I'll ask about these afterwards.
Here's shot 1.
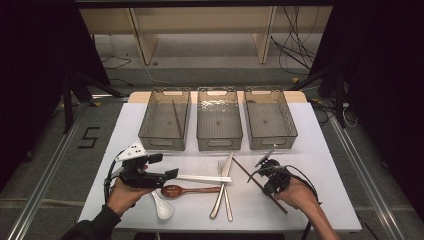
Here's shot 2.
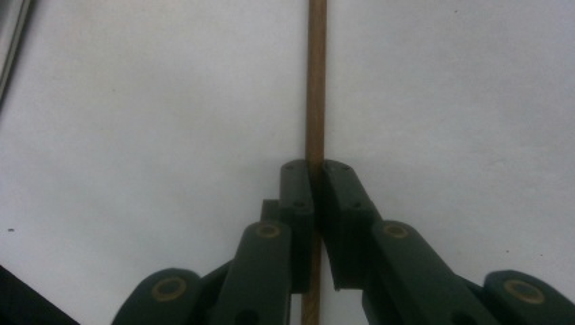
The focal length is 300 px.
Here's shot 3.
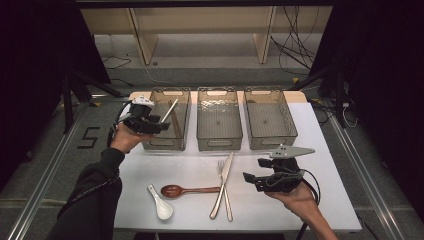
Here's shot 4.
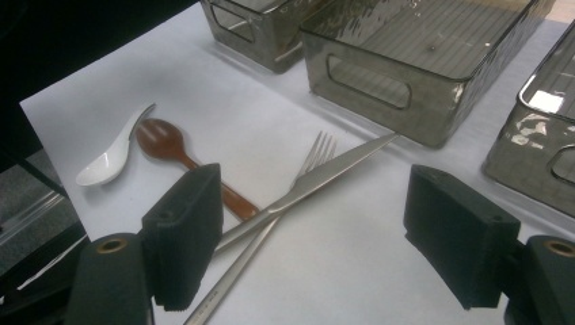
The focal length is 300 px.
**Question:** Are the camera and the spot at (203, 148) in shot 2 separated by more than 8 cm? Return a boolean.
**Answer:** true

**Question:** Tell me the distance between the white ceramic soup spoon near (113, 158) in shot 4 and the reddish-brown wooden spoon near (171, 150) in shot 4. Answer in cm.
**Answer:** Roughly 7.1 cm.

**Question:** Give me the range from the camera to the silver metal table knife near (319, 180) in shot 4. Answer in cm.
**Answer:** About 24.0 cm from the camera.

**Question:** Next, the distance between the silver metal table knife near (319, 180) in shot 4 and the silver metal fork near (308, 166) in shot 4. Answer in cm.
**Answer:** Approximately 3.2 cm.

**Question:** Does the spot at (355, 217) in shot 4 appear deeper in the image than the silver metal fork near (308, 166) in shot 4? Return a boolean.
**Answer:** false

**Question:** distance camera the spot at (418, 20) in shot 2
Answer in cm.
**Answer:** Approximately 9.8 cm.

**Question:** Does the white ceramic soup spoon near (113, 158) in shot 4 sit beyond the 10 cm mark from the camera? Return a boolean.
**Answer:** true

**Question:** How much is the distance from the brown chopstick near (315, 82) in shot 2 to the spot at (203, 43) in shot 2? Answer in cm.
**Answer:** It comes to 4.2 cm.

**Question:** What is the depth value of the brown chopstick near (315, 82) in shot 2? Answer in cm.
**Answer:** 10.2 cm or so.

